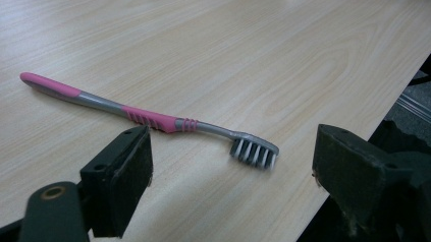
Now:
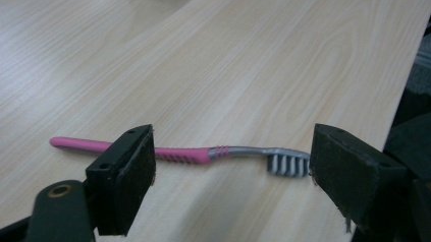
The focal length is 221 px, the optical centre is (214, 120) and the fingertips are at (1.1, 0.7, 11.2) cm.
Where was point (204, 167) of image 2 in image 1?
[169, 136]
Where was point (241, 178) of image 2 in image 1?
[203, 156]
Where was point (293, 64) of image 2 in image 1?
[286, 65]
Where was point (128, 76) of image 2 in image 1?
[122, 38]
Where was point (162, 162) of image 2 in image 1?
[129, 123]
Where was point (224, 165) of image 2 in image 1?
[190, 139]
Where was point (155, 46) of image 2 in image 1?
[157, 17]
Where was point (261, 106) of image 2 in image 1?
[243, 94]
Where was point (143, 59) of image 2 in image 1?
[141, 26]
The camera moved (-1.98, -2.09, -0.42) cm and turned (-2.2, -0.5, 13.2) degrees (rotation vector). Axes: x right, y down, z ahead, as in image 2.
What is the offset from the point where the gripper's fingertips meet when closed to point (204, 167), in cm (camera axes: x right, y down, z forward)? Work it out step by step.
Same point in image 1: (169, 136)
Lens distortion: small
Corrected for the turn = (169, 136) rotated by (2.2, 0.5, -13.2) degrees = (175, 137)
Parallax in y = 137 - 167 = -30 px
Pixels from centre = 137 - 120 = 17 px
Depth = (focal length * move down - pixels from centre * move ahead) / parallax = (221 * (-2.09) - 17 * (-0.42)) / (-30) = (-461.89 - (-7.14)) / (-30) = -454.75 / (-30) = 15.2 cm
Right of the camera = (x - centre x) * depth / focal length = (204 - 214) * 15.2 / 221 = -0.7 cm
Down from the camera = (y - centre y) * depth / focal length = (167 - 120) * 15.2 / 221 = 3.2 cm
Offset = (right, down, depth) - fingertips = (-0.7, 3.2, 15.2) - (1.1, 0.7, 11.2) = (-1.8, 2.5, 4.0) cm
Between the fingers? no
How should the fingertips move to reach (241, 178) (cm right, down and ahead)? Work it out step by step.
Same point in image 1: (203, 156)
Lens distortion: small
Corrected for the turn = (203, 156) rotated by (2.2, 0.5, -13.2) degrees = (212, 149)
Parallax in x = 212 - 241 = -29 px
Pixels from centre = 212 - 214 = -2 px
Depth = (focal length * move right - pixels from centre * move ahead) / parallax = (221 * (-1.98) - (-2) * (-0.42)) / (-29) = (-437.58 - 0.84) / (-29) = -438.42 / (-29) = 15.1 cm
Right of the camera = (x - centre x) * depth / focal length = (241 - 214) * 15.1 / 221 = 1.8 cm
Down from the camera = (y - centre y) * depth / focal length = (178 - 120) * 15.1 / 221 = 4.0 cm
Offset = (right, down, depth) - fingertips = (1.8, 4.0, 15.1) - (1.1, 0.7, 11.2) = (0.7, 3.3, 3.9) cm
Between the fingers? no
